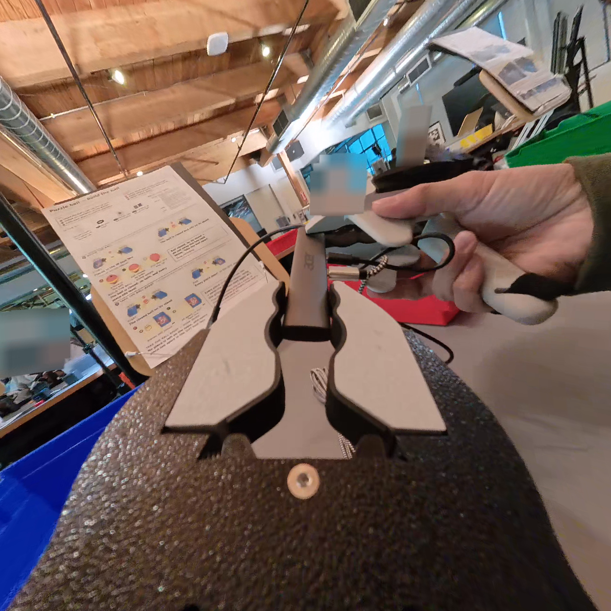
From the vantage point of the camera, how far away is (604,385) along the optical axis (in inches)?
7.33

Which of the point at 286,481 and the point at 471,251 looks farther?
the point at 471,251

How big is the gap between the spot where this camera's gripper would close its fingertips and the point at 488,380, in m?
0.209

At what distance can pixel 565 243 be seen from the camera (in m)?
0.151

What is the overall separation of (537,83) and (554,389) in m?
1.182

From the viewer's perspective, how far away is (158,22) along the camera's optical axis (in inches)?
103.20

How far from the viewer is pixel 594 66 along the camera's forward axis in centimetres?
459.9

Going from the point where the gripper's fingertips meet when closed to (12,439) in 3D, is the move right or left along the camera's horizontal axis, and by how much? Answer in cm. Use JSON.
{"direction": "left", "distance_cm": 160.5}

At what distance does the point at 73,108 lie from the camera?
3290mm

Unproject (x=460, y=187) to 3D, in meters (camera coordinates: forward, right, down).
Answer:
(0.160, 0.097, -0.074)

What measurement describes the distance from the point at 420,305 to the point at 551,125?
4.232 meters

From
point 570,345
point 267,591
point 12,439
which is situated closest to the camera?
point 267,591

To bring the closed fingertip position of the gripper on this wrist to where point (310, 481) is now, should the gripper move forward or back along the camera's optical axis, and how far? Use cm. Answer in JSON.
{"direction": "back", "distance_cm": 9.2}

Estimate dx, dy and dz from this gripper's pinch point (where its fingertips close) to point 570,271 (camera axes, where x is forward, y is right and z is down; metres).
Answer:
(0.011, 0.160, -0.010)

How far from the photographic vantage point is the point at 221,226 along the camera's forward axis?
580 millimetres

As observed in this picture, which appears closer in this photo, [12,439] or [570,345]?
[570,345]

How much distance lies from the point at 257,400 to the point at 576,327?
1.042 ft

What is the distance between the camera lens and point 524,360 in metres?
0.236

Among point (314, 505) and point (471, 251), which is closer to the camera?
point (314, 505)

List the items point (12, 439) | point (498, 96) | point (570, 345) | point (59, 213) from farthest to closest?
point (12, 439) → point (498, 96) → point (59, 213) → point (570, 345)

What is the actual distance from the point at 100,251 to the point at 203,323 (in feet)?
0.848

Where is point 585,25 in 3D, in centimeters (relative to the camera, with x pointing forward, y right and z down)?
(451.2, 493.2, -492.0)

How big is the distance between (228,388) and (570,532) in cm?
19.7

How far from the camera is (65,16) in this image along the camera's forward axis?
7.578 ft

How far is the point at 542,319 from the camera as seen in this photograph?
0.496 feet

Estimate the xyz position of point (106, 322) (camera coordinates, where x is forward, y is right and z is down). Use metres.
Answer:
(0.462, -0.359, 0.031)

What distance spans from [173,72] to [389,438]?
515.2cm
